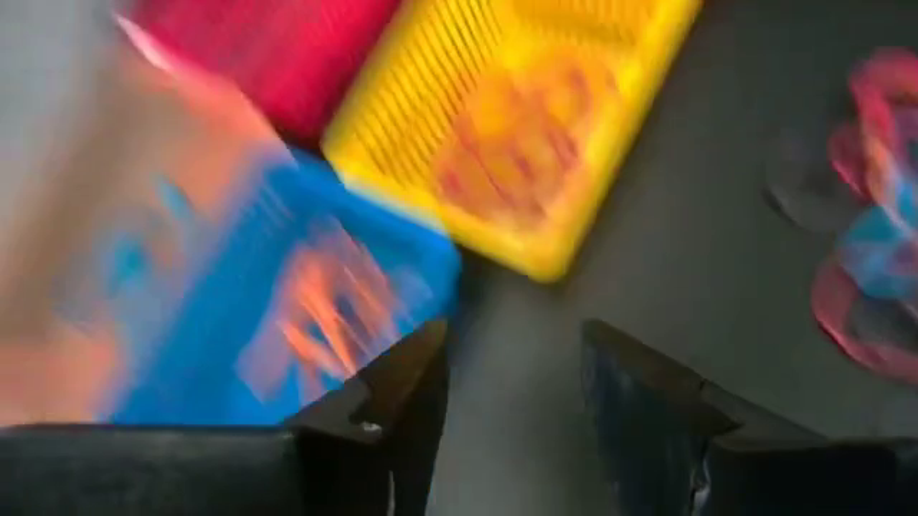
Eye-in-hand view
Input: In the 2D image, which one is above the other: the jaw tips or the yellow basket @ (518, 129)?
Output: the yellow basket @ (518, 129)
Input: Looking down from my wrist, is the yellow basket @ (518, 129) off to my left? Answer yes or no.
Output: no
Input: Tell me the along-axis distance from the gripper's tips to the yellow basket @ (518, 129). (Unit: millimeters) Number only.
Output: 172
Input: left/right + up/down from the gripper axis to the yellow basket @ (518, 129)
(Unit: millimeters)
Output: right 20, up 37
